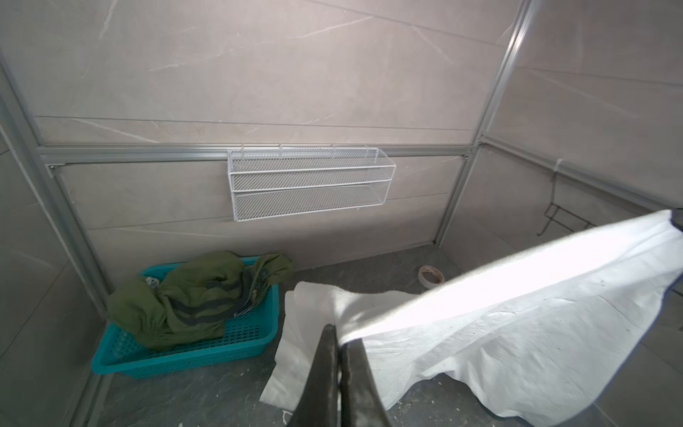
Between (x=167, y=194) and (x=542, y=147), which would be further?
(x=542, y=147)

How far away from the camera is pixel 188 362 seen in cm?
53.0

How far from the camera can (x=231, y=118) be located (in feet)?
1.866

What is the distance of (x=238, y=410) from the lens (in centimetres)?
51.2

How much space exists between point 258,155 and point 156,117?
0.219 m

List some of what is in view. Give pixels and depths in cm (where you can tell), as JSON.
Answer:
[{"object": "teal basket", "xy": [184, 358], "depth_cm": 48.8}, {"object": "tape roll", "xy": [428, 284]}]

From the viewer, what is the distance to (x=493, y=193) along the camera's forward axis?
865mm

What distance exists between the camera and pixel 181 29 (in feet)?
1.512

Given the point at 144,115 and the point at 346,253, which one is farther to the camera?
the point at 346,253

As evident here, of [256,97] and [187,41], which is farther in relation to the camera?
[256,97]

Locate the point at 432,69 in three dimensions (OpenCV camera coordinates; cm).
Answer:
(26.9, -37.1, 70.0)

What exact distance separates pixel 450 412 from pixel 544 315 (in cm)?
54.9

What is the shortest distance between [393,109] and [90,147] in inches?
28.84

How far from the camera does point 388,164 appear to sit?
26.33 inches

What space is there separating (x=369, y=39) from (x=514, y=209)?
26.93 inches

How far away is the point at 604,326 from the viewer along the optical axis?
16.6 centimetres

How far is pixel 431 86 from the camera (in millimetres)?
727

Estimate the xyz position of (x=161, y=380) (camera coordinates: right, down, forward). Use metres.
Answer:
(-0.403, 0.369, 0.535)
